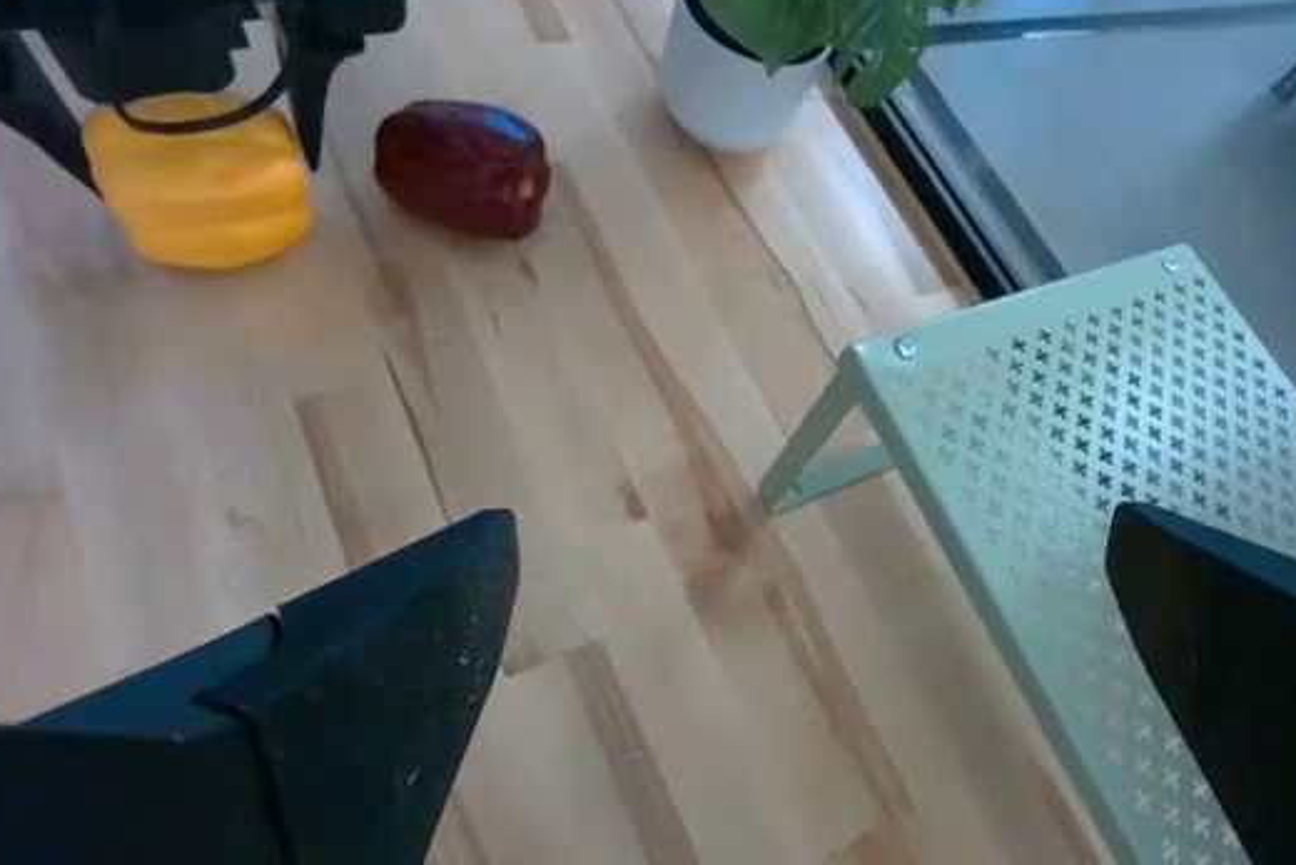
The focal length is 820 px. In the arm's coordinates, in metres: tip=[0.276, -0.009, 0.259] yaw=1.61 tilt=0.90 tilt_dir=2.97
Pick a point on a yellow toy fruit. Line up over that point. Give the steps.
Yellow toy fruit: at (205, 190)
Spot straight below the gripper: (618, 764)
Error right in the image ≈ -0.202 m
Error up in the image ≈ 0.214 m
Image right, in the arm's axes = (cos(yaw), sin(yaw)) = (cos(1.61), sin(1.61)) = (-0.039, 0.999)
Image up, in the arm's axes = (-sin(yaw), cos(yaw)) = (-0.999, -0.039)
Move = error right × image right + error up × image up = -0.202 × (-0.039, 0.999) + 0.214 × (-0.999, -0.039) = (-0.206, -0.210) m
New position = tip + move = (0.276, -0.009) + (-0.206, -0.210) = (0.070, -0.219) m
Length of the move = √((-0.206)² + (-0.210)²) = 0.294 m
Lined up before the move (within 0.02 m)? 0.294 ≥ 0.02, so no
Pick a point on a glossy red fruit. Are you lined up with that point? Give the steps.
Glossy red fruit: at (459, 153)
Spot straight below the gripper: (618, 764)
Error right in the image ≈ -0.107 m
Error up in the image ≈ 0.265 m
Image right, in the arm's axes = (cos(yaw), sin(yaw)) = (cos(1.61), sin(1.61)) = (-0.039, 0.999)
Image up, in the arm's axes = (-sin(yaw), cos(yaw)) = (-0.999, -0.039)
Move = error right × image right + error up × image up = -0.107 × (-0.039, 0.999) + 0.265 × (-0.999, -0.039) = (-0.261, -0.117) m
New position = tip + move = (0.276, -0.009) + (-0.261, -0.117) = (0.015, -0.126) m
Length of the move = √((-0.261)² + (-0.117)²) = 0.286 m
Lined up (within 0.02 m)? 0.286 ≥ 0.02, so no
